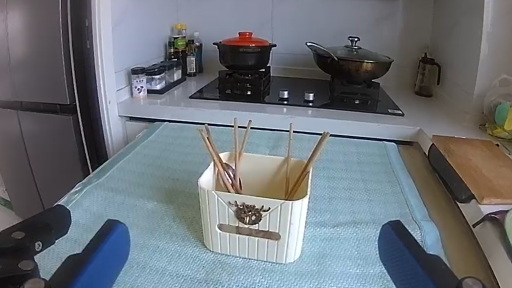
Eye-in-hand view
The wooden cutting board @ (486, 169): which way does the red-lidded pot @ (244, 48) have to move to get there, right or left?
Right.
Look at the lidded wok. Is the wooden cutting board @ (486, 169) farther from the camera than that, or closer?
Closer.
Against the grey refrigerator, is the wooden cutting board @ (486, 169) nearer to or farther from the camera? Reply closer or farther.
Closer.
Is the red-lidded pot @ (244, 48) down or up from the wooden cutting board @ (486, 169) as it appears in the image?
Up.
